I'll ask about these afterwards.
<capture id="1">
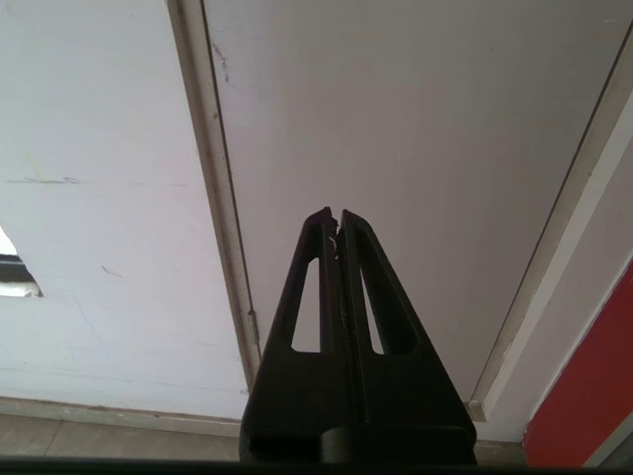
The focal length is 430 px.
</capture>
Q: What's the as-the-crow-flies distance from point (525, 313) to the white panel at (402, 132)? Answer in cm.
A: 38.3 centimetres
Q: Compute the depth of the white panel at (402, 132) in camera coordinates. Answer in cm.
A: 57.2 centimetres
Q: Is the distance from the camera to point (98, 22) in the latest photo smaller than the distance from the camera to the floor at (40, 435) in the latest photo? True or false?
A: true
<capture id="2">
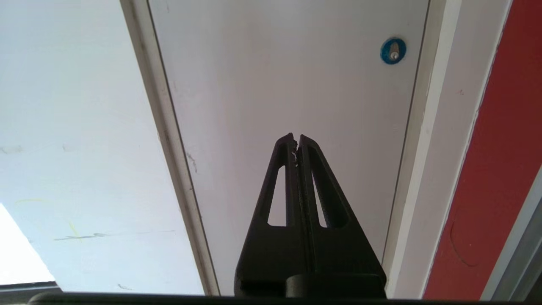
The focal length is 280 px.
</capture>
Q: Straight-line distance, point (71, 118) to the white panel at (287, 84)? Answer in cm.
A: 43.0 centimetres
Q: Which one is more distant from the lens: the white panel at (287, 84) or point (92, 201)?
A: point (92, 201)
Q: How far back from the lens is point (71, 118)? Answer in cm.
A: 53.9 centimetres
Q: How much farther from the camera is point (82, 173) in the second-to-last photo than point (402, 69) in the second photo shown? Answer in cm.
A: 12.3 centimetres
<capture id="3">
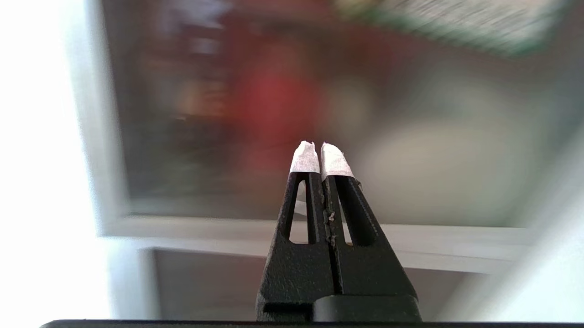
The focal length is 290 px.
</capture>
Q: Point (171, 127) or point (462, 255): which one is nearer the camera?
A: point (171, 127)
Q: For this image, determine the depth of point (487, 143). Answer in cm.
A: 33.5 centimetres
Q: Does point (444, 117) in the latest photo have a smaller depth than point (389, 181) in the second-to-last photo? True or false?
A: true
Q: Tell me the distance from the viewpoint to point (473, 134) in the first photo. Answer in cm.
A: 56.3 centimetres
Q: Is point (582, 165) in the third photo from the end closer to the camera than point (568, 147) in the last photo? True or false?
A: false
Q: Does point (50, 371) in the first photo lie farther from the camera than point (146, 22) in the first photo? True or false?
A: true
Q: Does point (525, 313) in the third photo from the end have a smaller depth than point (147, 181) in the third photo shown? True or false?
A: false
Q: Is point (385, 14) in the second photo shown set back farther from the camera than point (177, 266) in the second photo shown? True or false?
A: false
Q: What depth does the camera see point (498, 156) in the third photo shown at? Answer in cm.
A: 34.5 centimetres
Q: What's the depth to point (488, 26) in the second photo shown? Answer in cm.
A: 46.2 centimetres
